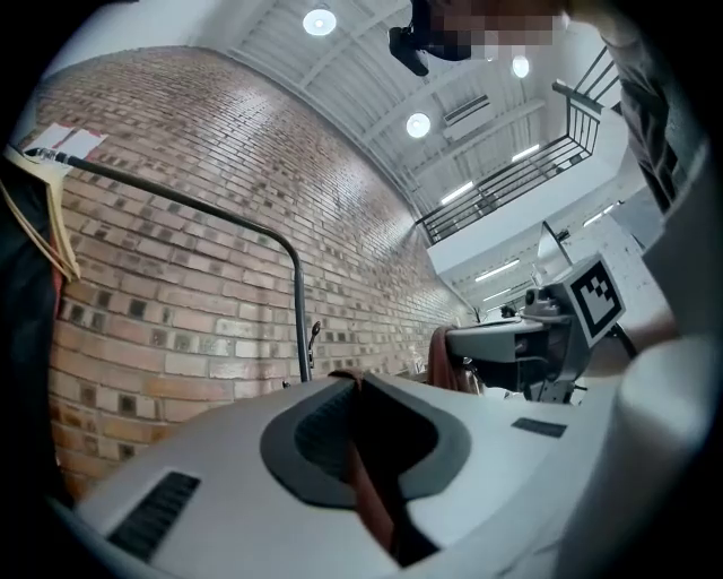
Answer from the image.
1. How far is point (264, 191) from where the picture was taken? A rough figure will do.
Close to 75cm.
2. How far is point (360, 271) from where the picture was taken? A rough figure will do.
Close to 112cm.
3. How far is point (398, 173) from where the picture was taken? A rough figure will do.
Close to 443cm.
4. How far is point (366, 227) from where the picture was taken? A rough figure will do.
Close to 149cm.
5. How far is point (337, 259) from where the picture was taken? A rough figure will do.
Close to 98cm.
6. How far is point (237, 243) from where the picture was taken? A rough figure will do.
Close to 55cm.
